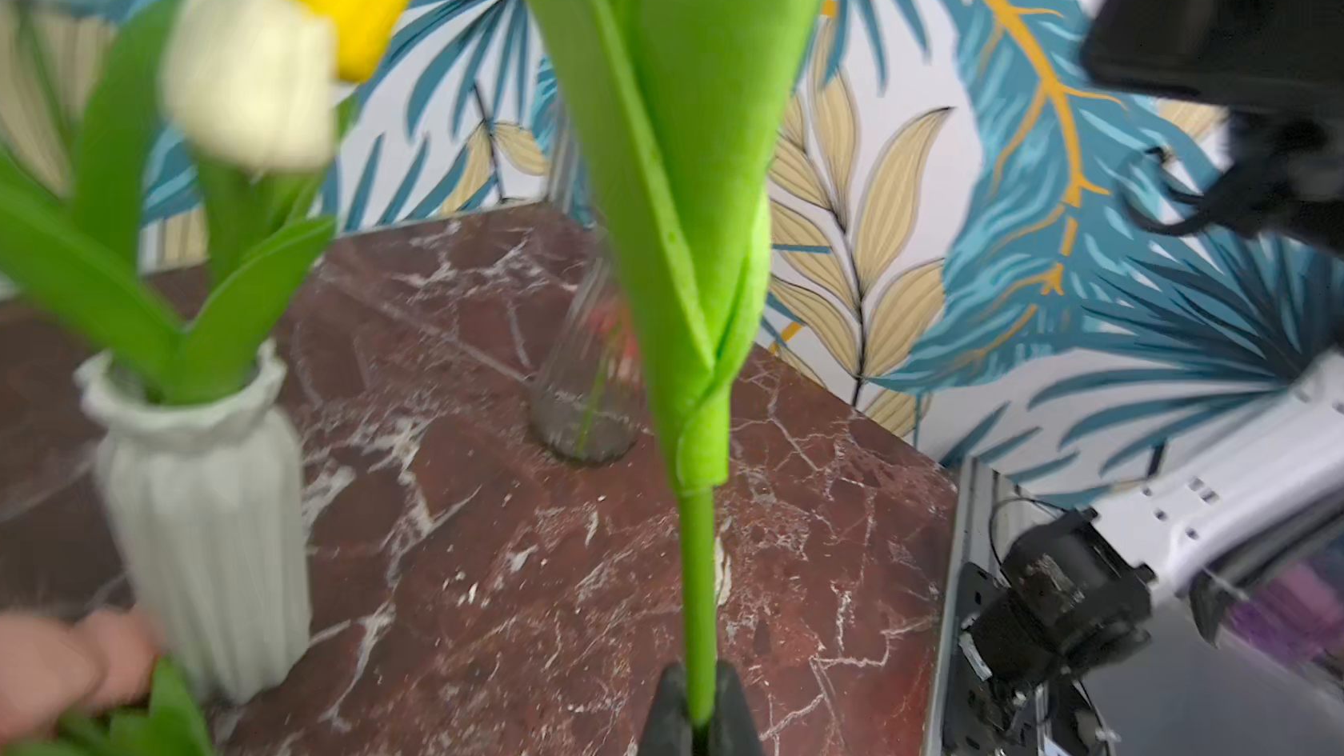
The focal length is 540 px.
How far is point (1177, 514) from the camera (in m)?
0.37
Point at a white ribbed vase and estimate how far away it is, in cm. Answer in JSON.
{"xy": [199, 470], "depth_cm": 19.4}
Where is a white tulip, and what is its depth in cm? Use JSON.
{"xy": [247, 67], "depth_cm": 12.8}
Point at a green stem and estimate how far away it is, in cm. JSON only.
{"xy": [695, 507], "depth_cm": 7.3}
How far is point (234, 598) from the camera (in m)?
0.23
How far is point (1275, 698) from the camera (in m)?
0.57
